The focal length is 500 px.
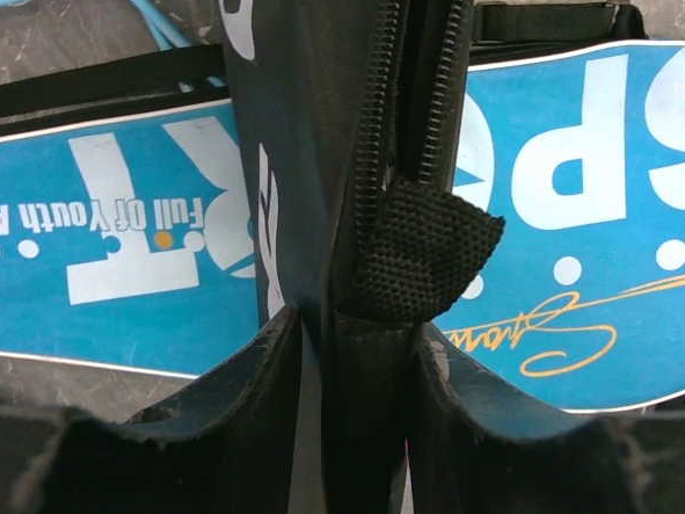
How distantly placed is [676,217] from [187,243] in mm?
315

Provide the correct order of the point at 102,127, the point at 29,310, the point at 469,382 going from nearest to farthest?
1. the point at 469,382
2. the point at 102,127
3. the point at 29,310

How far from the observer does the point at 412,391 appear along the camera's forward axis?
113 millimetres

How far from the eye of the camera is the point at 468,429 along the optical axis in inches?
2.42

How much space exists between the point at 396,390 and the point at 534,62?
0.245 meters

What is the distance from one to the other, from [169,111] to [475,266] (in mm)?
240

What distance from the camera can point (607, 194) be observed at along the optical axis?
0.315m

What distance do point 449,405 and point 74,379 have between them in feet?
1.208

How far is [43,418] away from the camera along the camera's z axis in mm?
35

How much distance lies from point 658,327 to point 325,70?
32.2 cm

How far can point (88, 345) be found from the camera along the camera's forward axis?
13.04 inches

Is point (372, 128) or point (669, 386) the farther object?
point (669, 386)

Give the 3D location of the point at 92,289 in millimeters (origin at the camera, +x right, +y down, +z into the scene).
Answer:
(-159, 21, 323)

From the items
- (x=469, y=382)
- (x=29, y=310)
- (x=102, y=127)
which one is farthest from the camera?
(x=29, y=310)

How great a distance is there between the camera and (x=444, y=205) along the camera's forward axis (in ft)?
0.325

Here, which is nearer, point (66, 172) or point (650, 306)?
point (66, 172)

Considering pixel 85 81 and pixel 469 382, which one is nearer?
pixel 469 382

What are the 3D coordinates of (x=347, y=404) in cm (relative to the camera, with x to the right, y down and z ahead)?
(0.1, 3.3, 11.4)

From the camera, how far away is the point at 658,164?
31.0 cm

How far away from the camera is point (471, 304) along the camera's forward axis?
12.74 inches

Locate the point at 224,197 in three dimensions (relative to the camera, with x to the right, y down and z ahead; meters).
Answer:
(-0.071, -0.036, 0.305)

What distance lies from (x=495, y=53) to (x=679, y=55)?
0.112 metres

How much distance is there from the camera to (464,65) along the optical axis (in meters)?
0.099
